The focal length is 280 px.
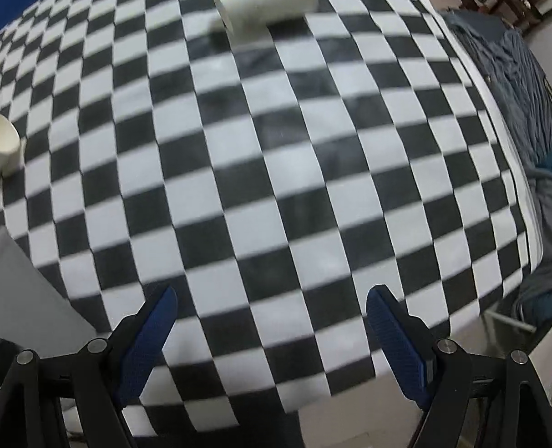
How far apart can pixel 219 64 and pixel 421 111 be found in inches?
8.48

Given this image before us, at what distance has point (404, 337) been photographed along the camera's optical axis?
0.254ft

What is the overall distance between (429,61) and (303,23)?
6.23 inches

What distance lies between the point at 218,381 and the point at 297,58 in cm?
31.8

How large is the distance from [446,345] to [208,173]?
0.215 meters

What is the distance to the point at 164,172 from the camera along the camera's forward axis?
0.764 ft

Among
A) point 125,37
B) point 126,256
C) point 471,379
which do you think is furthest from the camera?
point 125,37

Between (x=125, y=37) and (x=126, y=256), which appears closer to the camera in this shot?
(x=126, y=256)

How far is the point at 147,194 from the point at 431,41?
1.252 feet

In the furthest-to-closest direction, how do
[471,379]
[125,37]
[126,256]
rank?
1. [125,37]
2. [126,256]
3. [471,379]

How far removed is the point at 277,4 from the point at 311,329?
0.304m

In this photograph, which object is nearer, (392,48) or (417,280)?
(417,280)

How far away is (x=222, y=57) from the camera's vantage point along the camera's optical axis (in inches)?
9.69

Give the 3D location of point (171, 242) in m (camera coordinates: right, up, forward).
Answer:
(-0.089, -0.016, 0.228)

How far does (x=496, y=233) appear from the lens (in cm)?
24.7

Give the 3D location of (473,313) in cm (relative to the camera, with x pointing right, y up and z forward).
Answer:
(21.2, -9.8, 23.7)

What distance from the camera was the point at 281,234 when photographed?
23.4 centimetres

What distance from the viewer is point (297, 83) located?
0.248 meters

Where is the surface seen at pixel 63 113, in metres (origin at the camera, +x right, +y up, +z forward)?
(-0.239, 0.123, 0.231)

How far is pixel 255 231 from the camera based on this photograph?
0.764ft

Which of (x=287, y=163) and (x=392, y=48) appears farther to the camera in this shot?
(x=392, y=48)

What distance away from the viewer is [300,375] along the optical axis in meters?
0.223

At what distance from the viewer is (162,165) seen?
0.765 ft
